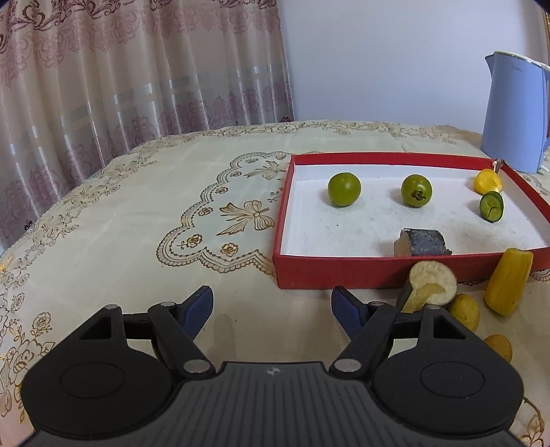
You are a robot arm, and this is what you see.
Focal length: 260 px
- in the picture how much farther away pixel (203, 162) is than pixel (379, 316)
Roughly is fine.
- Approximately 36cm
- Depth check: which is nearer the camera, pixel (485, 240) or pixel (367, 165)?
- Pixel (485, 240)
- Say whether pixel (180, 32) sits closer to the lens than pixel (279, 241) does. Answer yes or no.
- No
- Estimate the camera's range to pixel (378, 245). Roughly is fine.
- Approximately 21cm
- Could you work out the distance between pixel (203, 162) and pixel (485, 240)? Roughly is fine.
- Approximately 44cm
